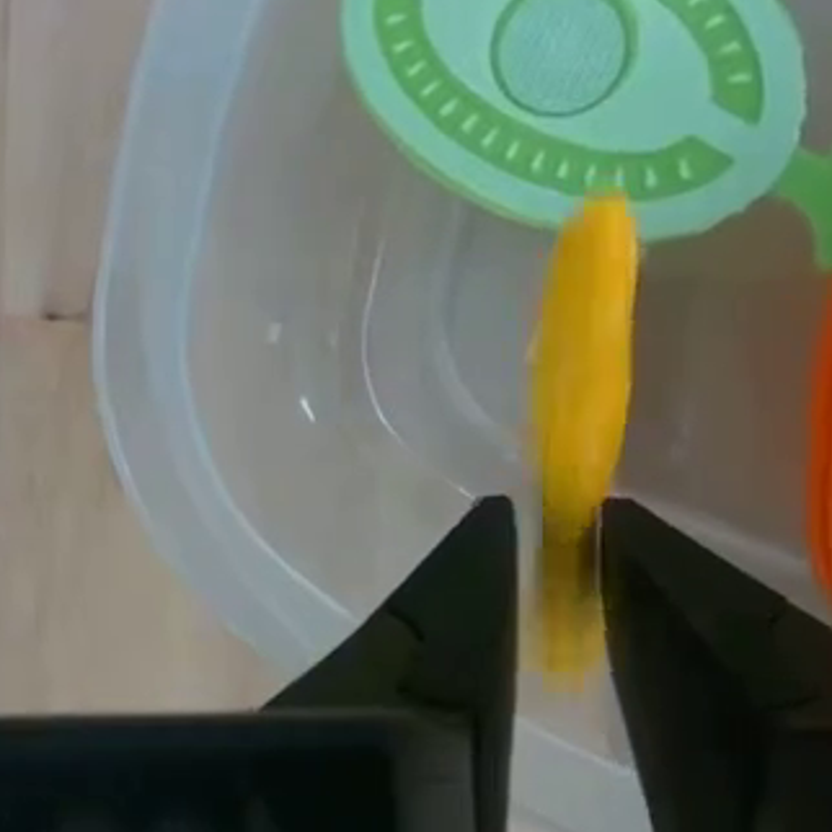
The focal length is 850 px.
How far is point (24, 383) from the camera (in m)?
0.185
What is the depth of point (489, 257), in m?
0.149
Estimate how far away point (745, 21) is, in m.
0.114
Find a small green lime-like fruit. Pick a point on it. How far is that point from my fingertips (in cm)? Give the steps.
Where the fingertips would meet: pixel (580, 534), depth ≈ 10.9 cm
Small green lime-like fruit: pixel (572, 55), depth ≈ 11.9 cm
Forward = object depth − fingertip depth = 11.9 − 10.9 = 1.0 cm
Right of the fingertips ≈ 0.0 cm
Down from the fingertips ≈ -6.5 cm
Total distance = √(forward² + right² + down²) = √(1.0² + 0.0² + (-6.5)²) = 6.6 cm
